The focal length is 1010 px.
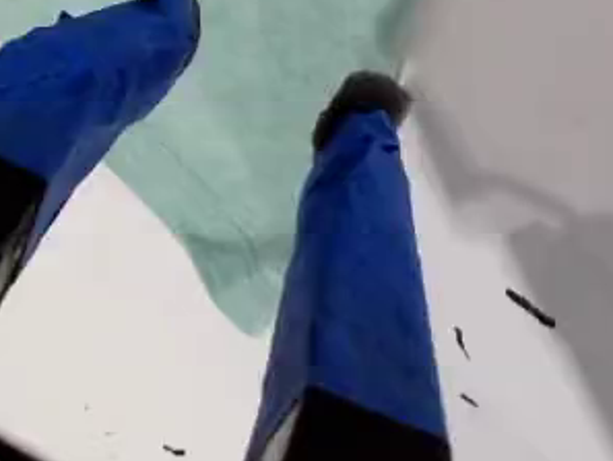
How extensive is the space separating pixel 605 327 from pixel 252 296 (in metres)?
0.120

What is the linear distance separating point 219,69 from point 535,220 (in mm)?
115

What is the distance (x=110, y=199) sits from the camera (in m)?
0.371

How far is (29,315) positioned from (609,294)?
24.2 centimetres

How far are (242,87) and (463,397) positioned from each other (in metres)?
0.118

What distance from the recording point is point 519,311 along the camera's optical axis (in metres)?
0.281

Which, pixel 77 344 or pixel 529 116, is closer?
pixel 529 116

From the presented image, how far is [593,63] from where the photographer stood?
254 mm

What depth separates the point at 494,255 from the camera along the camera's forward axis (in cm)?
28.2

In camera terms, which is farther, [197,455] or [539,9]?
[197,455]

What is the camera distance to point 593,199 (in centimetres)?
26.2

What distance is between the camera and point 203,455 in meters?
0.368

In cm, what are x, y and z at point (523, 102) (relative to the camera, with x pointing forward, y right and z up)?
(26.7, 5.8, 3.4)

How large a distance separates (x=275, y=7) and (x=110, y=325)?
0.145 metres

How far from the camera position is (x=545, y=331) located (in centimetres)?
27.8

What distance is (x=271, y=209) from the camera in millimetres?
327

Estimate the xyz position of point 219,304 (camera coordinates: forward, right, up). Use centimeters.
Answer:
(34.8, -3.0, -2.5)

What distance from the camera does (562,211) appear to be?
0.268 m

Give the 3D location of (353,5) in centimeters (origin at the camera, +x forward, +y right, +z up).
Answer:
(29.0, 1.4, 6.5)

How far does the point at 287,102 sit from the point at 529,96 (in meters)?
0.080
